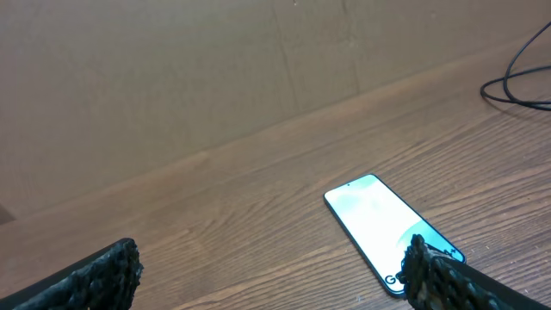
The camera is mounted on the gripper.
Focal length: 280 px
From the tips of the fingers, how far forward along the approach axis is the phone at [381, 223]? Roughly 0.167 metres ahead of the tips.
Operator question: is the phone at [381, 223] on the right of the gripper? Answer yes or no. yes
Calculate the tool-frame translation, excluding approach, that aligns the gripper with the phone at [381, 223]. Go 0.114 metres to the right and 0.126 metres down.
